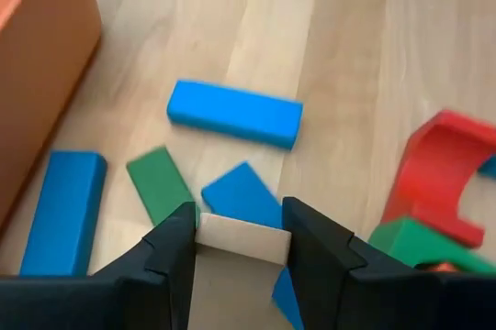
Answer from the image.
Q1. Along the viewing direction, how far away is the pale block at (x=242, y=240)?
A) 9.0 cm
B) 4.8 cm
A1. A) 9.0 cm

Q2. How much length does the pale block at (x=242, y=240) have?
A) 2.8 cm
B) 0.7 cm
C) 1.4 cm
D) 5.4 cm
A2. A) 2.8 cm

